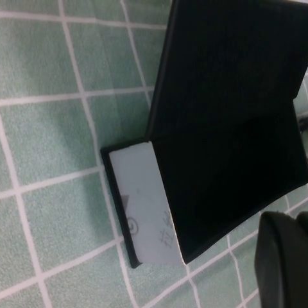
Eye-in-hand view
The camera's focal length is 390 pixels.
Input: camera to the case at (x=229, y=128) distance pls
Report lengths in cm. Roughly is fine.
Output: I'd say 23cm.
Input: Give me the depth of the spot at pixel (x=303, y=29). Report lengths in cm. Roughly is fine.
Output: I'd say 25cm.
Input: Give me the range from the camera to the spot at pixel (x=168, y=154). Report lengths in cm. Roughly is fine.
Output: Depth: 19cm.
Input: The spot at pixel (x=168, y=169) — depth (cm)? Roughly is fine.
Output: It's 19cm away.
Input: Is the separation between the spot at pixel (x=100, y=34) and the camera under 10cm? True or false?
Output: false
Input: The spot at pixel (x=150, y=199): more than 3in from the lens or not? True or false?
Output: true
